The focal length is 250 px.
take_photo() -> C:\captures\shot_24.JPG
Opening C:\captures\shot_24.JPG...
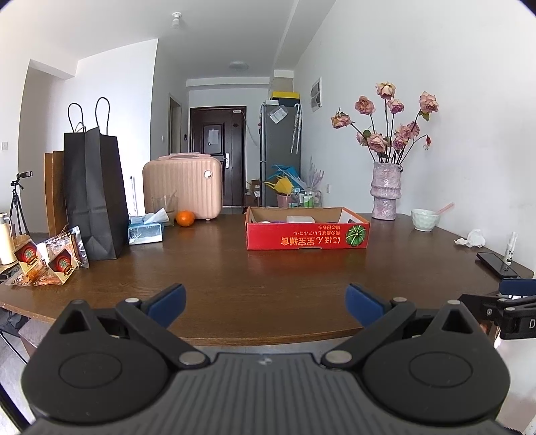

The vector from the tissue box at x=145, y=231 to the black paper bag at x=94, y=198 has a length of 19.0cm.
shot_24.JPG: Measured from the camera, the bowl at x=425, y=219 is 77.4cm away.
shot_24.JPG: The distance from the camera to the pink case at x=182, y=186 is 86.5cm.
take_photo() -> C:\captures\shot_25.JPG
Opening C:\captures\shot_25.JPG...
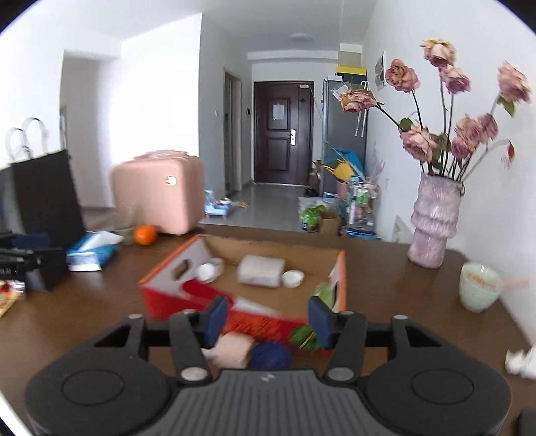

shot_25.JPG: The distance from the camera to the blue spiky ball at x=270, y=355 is 31.5cm.
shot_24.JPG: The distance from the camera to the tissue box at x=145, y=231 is 64.7cm.
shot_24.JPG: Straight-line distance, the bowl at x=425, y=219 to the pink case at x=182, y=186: 88.6cm.
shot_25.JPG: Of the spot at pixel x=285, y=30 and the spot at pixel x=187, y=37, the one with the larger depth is the spot at pixel x=285, y=30.
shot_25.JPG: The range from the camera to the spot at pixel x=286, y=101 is 418.8cm.
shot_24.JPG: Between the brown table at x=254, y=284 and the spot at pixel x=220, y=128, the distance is 490.9cm.
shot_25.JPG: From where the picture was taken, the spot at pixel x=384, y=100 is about 173.9cm away.
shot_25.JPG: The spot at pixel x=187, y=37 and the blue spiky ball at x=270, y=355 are 331.6cm apart.
